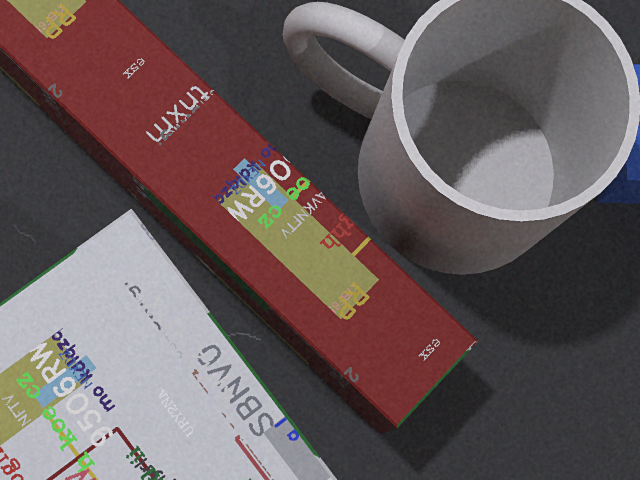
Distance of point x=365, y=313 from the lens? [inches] 16.4
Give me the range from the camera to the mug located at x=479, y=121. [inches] 18.6
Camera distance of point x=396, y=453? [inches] 17.8
